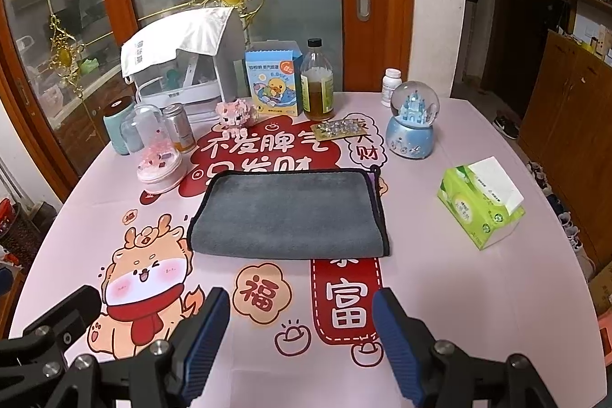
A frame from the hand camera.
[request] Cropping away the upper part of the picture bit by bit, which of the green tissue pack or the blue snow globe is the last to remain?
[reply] The green tissue pack.
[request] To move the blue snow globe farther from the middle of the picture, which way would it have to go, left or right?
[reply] Right.
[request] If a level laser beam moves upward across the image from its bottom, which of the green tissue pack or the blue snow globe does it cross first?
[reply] The green tissue pack.
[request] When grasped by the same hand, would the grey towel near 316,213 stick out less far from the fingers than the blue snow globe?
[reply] No.
